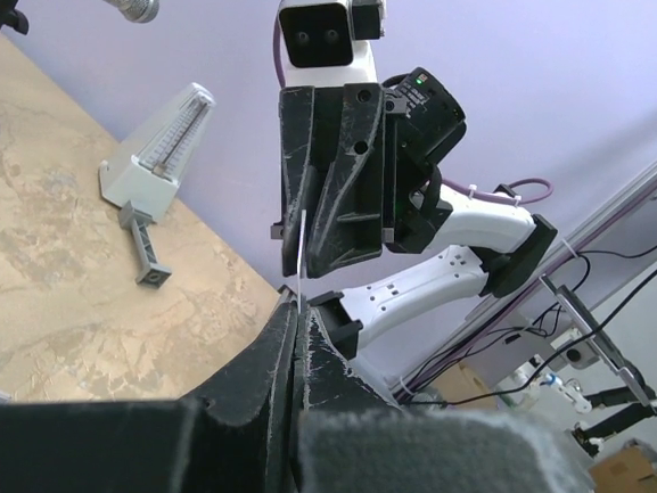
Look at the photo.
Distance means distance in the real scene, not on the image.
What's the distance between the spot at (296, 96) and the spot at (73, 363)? Roughly 31.9 centimetres.
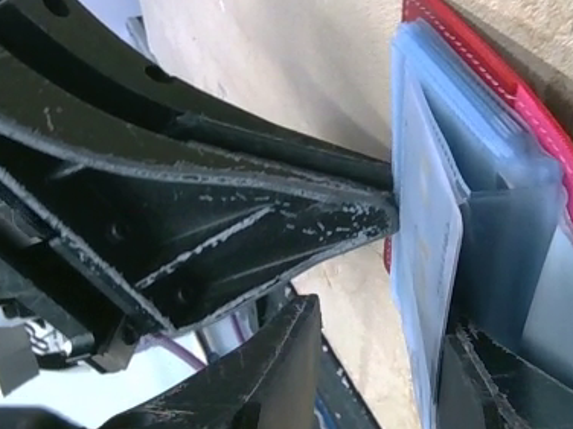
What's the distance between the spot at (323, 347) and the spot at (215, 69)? Roughly 18.7 centimetres.
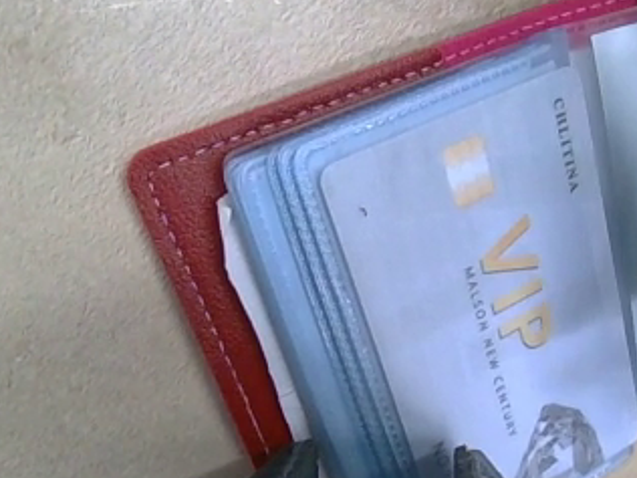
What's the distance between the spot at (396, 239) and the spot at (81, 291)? Roughly 5.2 centimetres.
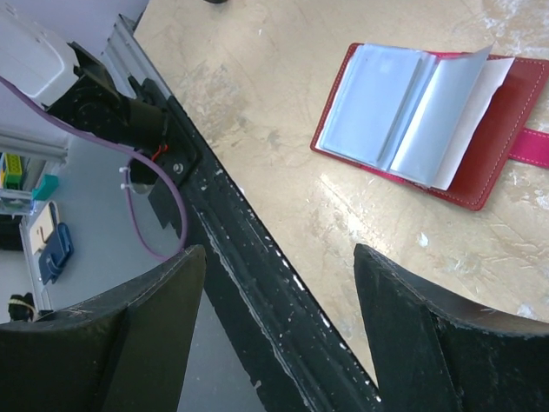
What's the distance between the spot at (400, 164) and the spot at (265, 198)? Roughly 14.9 centimetres.
